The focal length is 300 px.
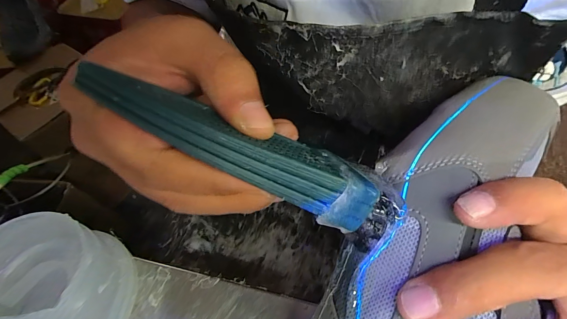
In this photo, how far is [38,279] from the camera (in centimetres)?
21.8

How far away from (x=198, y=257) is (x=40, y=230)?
0.163 metres

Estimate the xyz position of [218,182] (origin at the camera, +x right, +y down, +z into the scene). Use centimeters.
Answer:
(-2.6, 0.9, 12.0)

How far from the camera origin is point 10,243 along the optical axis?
0.211 m

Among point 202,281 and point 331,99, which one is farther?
point 202,281

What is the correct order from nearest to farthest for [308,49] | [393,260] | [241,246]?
[393,260] → [308,49] → [241,246]

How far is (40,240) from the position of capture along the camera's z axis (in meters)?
0.219

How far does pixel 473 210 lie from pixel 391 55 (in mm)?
99

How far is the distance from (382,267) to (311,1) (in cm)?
17.7

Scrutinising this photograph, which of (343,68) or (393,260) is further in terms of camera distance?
(343,68)

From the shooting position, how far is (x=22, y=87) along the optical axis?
27.64 inches

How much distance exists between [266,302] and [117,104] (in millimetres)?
190

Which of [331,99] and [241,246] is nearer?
[331,99]

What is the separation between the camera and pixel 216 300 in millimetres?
238

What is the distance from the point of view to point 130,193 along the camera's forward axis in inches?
35.98

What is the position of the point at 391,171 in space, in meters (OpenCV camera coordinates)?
(0.051, 0.006, 0.142)

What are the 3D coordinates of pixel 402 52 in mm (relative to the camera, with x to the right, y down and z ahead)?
(67, -60, 169)

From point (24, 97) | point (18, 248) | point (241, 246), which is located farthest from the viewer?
point (24, 97)

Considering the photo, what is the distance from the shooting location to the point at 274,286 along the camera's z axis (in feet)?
1.131

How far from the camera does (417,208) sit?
132mm

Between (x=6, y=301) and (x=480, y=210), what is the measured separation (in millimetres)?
292

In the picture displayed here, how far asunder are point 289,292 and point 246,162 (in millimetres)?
265

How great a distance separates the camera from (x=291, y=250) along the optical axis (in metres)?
0.358
